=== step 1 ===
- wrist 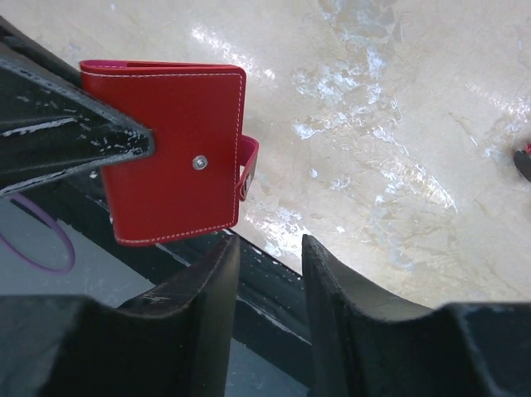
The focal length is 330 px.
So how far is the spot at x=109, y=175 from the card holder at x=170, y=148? Approximately 3.4 cm.
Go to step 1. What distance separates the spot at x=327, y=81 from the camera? 34.6 cm from the camera.
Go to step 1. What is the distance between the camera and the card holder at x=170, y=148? Its depth is about 17.0 cm.
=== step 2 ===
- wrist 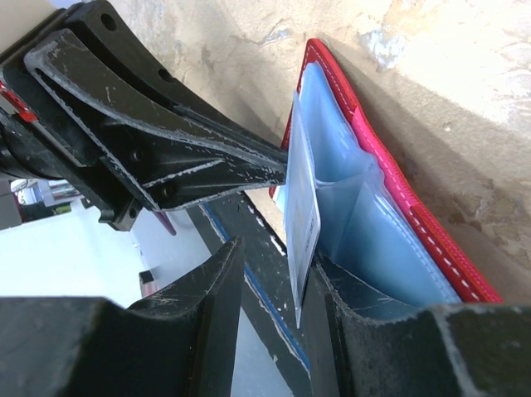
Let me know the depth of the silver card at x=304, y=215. I'd say 12.9 cm.
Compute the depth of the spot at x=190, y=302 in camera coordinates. 7.3 cm, roughly.
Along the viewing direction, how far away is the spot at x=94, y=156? About 15.3 cm from the camera.
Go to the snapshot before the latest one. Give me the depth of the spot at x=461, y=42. The spot at x=461, y=42 sits about 32.3 cm away.
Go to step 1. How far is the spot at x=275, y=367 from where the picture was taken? It's roughly 39.5 cm from the lens.
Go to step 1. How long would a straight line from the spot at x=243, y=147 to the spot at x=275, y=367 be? Around 30.8 cm, point to point.
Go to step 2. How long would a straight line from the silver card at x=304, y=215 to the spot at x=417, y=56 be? Around 7.0 cm.
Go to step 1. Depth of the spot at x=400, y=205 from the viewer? It's about 35.5 cm away.
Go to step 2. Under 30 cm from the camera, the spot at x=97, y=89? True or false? true
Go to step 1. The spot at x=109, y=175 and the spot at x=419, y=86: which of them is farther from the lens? That would be the spot at x=419, y=86.
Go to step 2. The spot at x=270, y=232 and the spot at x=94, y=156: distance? Roughly 12.4 cm in a straight line.
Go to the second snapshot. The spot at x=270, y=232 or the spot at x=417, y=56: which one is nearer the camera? That would be the spot at x=417, y=56.
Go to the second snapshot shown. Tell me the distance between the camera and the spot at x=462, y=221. 11.6 cm from the camera.
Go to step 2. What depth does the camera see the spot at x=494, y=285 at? That's 11.2 cm.
